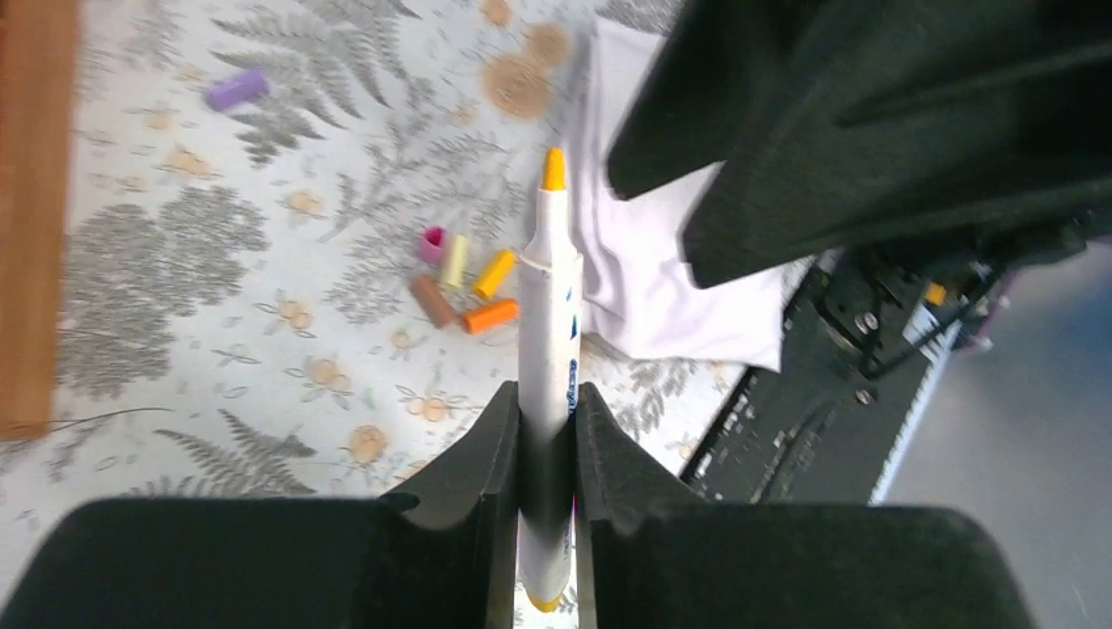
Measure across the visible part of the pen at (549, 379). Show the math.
Actual size ≈ 1.2 cm
Edge pixels: (518, 379), (575, 380)
Apparent size = √((575 - 518)² + (380 - 379)²) = 57 px
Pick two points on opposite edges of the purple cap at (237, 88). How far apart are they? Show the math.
Actual size ≈ 3.2 cm
Edge pixels: (207, 102), (265, 77)
Apparent size = √((265 - 207)² + (102 - 77)²) = 63 px
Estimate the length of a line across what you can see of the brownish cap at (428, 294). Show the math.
Actual size ≈ 3.2 cm
Edge pixels: (416, 276), (448, 324)
Apparent size = √((448 - 416)² + (324 - 276)²) = 58 px
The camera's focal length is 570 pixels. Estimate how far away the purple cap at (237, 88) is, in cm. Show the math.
Depth = focal length · actual size / apparent size = 570 · 3.2 / 63 = 29.0 cm
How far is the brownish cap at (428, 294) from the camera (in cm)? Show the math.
Depth = focal length · actual size / apparent size = 570 · 3.2 / 58 = 31.4 cm
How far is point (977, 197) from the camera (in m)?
0.100
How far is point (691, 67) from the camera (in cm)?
13.4
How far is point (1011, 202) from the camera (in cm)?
9.8
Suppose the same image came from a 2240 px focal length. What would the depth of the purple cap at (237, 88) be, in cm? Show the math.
Depth = focal length · actual size / apparent size = 2240 · 3.2 / 63 = 113.8 cm
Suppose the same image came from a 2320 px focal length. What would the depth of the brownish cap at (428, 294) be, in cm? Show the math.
Depth = focal length · actual size / apparent size = 2320 · 3.2 / 58 = 128.0 cm
